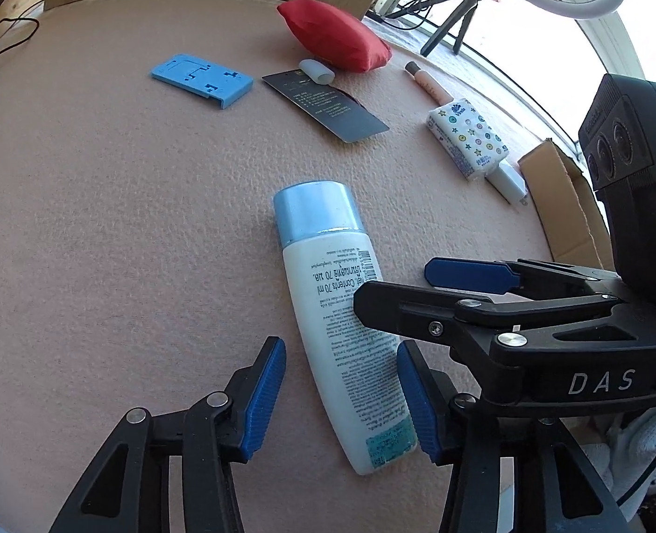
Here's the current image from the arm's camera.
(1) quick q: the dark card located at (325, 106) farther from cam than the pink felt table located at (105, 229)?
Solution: yep
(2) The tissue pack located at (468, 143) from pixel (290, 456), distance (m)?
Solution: 0.268 m
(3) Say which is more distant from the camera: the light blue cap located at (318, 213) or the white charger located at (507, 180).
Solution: the white charger
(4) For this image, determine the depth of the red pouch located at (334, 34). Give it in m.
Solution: 0.183 m
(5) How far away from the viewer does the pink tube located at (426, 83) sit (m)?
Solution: 0.271 m
